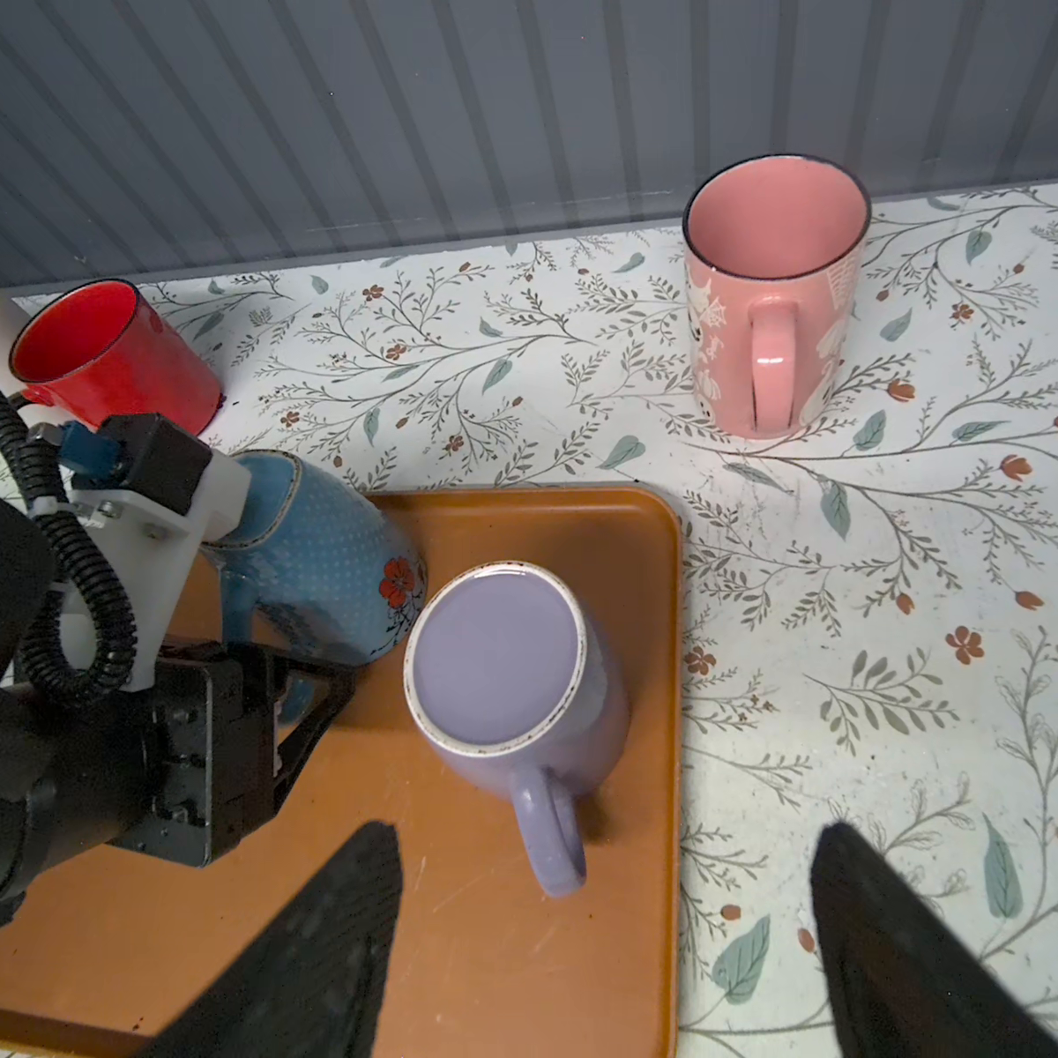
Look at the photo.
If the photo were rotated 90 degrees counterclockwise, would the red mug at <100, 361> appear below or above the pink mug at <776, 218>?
below
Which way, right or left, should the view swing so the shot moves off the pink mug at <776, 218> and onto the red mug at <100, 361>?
left
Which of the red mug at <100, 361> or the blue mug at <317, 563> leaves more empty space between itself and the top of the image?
the blue mug
